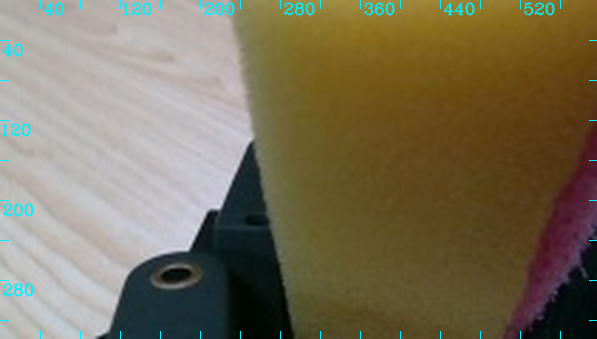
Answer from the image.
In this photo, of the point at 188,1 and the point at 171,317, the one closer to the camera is the point at 171,317.
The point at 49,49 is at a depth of thirty-seven centimetres.
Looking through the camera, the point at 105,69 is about thirty-six centimetres away.
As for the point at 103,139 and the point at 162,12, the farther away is the point at 162,12.
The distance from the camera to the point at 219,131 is thirty-two centimetres.
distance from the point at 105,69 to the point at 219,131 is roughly nine centimetres
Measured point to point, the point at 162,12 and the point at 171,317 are thirty-six centimetres apart.
